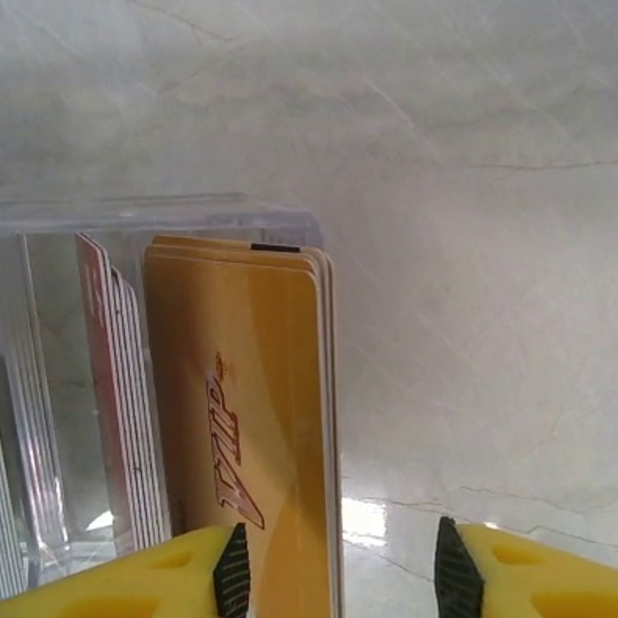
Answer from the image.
Input: Robot, is the yellow-orange card near (233, 324) under 2.2 cm from your finger tips? Return a boolean.
Output: False
